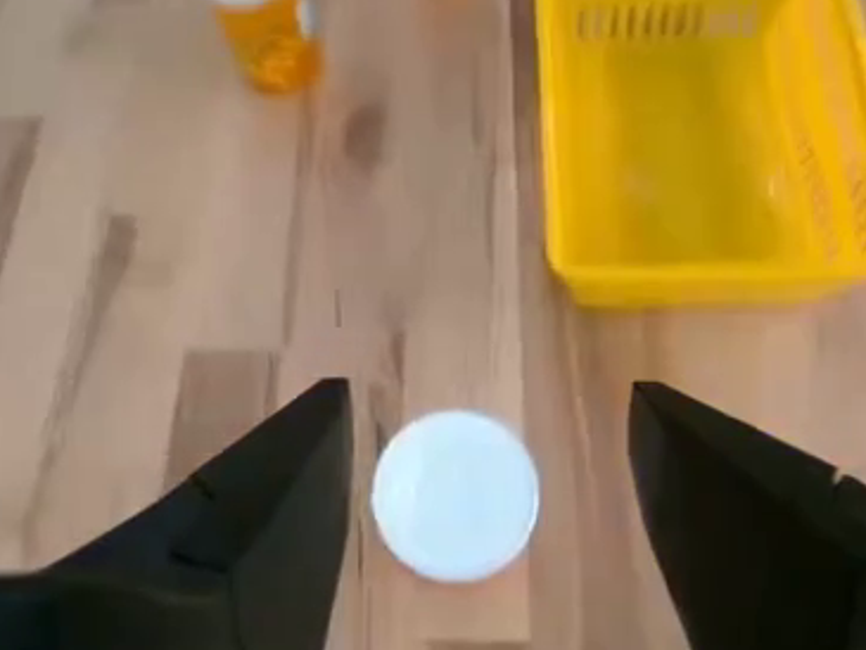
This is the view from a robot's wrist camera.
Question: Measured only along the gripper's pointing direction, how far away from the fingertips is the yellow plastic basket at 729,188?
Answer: 20.4cm

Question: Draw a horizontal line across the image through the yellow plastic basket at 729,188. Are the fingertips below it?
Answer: yes

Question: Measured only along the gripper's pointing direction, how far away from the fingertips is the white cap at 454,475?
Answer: 7.7cm

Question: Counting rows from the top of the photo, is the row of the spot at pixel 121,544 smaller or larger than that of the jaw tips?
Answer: larger

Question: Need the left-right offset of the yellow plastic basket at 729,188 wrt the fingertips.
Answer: 10.8cm to the right

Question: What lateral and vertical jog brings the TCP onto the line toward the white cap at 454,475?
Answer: 0.4cm to the left, 6.5cm down

